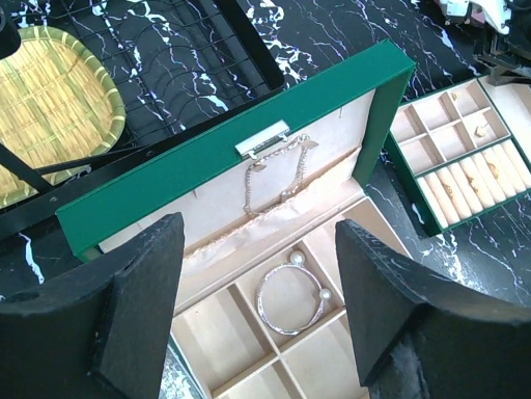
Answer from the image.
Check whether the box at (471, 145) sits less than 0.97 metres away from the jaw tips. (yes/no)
yes

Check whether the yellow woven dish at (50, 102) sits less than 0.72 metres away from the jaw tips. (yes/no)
yes

